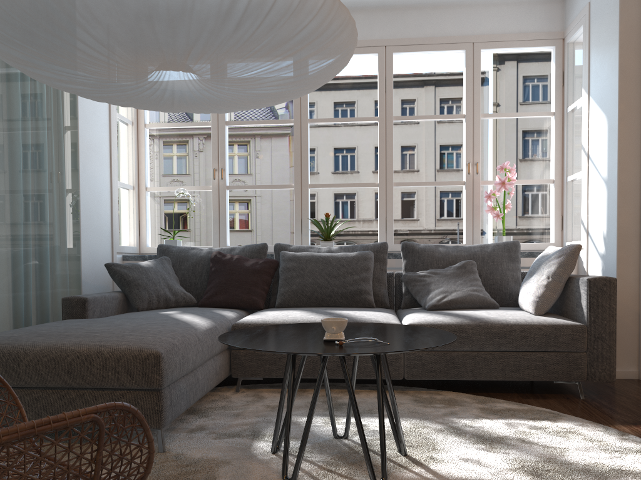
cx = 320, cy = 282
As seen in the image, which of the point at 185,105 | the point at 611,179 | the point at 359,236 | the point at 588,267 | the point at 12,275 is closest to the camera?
the point at 185,105

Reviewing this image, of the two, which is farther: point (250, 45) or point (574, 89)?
point (574, 89)

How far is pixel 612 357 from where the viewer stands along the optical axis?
9.52 feet

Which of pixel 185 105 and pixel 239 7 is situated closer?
pixel 239 7

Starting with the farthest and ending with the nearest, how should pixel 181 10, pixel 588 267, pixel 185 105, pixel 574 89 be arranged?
pixel 574 89
pixel 588 267
pixel 185 105
pixel 181 10

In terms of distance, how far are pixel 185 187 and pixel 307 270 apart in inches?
60.9

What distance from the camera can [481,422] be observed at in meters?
2.47

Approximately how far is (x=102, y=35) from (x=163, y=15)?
0.24m

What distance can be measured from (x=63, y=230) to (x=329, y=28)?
236 cm

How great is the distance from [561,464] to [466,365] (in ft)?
3.34

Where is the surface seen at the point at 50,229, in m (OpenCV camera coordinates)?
(-1.65, -0.32, 3.37)

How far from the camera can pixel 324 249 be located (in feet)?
13.0

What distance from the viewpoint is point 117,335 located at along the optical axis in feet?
7.66

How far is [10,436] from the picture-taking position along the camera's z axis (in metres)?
0.97

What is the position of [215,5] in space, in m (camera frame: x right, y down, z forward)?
(-0.32, -0.83, 1.67)

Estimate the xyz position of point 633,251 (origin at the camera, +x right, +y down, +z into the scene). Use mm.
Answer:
(1936, -186, 3420)

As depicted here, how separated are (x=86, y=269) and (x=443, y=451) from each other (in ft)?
9.11

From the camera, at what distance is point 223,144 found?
180 inches

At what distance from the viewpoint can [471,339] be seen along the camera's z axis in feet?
9.67

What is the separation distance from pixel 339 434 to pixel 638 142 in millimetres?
2627

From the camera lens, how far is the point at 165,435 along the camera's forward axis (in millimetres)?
2317

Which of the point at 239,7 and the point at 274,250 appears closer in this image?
the point at 239,7

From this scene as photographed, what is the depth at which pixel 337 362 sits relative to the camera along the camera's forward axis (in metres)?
3.02
